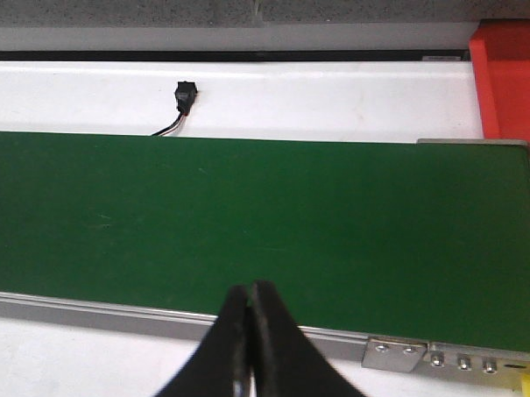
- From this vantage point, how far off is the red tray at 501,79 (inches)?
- ~17.2 in
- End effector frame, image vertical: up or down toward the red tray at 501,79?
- up
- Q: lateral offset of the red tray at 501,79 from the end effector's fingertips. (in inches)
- 9.8 in to the right
